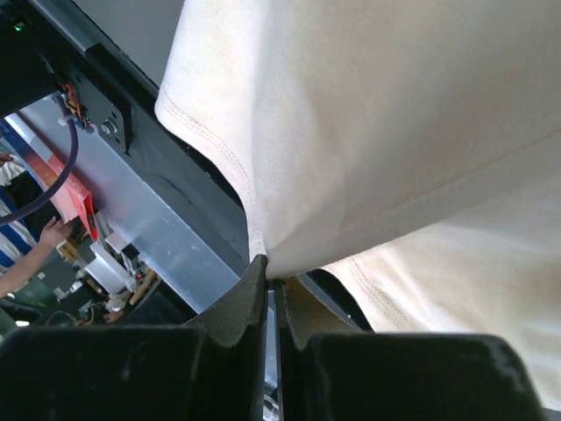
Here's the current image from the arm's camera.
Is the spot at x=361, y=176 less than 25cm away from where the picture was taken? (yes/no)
Yes
